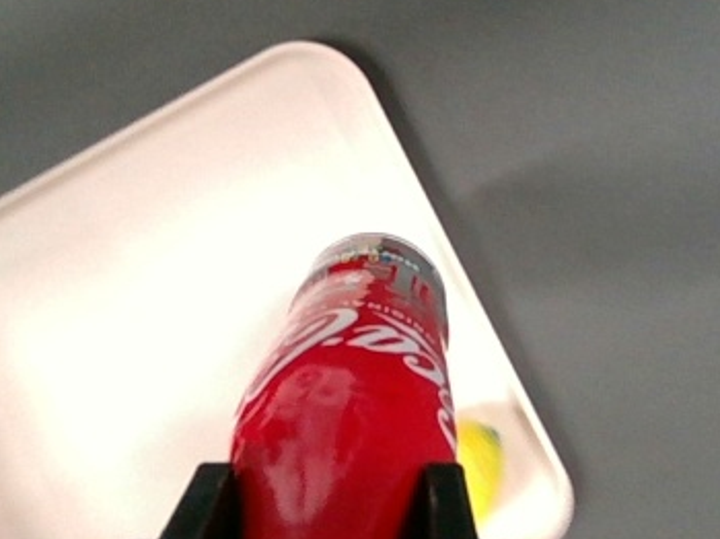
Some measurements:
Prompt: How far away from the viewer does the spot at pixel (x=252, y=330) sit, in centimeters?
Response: 37.1 centimeters

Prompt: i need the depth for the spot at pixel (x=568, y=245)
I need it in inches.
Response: 13.7 inches

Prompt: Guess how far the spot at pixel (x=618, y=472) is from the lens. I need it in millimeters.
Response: 368 millimeters

